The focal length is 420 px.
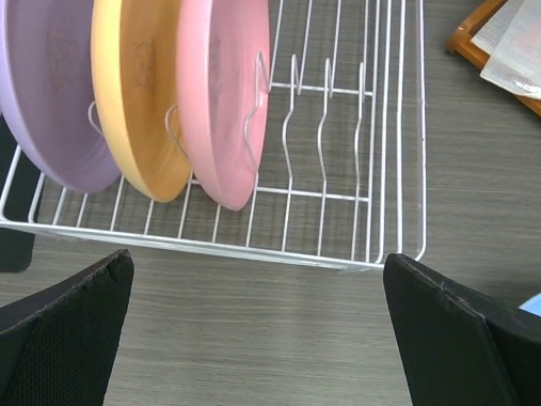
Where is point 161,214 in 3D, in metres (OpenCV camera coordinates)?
(-0.100, 0.010, 0.386)

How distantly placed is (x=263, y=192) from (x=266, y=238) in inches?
1.76

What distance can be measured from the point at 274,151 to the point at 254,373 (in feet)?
0.666

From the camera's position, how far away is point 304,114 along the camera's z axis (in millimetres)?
424

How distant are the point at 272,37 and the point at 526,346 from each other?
434mm

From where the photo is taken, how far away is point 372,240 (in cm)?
38.0

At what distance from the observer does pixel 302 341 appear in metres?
0.350

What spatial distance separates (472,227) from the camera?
0.386 m

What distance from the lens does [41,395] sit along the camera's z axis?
0.087 meters

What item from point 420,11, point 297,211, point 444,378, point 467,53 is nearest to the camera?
point 444,378

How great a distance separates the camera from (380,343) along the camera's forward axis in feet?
1.149

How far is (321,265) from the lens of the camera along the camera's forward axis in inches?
14.45

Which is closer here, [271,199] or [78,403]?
[78,403]

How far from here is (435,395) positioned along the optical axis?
107mm

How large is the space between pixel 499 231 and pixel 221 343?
0.893 ft

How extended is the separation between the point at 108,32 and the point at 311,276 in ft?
0.802

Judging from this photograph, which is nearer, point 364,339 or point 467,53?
point 364,339

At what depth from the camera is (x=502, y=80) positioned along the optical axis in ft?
1.300

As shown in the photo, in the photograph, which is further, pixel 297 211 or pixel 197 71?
pixel 297 211

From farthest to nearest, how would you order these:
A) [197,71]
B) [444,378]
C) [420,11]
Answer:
[420,11]
[197,71]
[444,378]

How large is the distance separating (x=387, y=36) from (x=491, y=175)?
181 millimetres

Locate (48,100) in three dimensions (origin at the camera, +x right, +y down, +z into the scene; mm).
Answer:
(-152, -70, 287)

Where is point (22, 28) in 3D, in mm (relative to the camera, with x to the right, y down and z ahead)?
(-153, -108, 260)
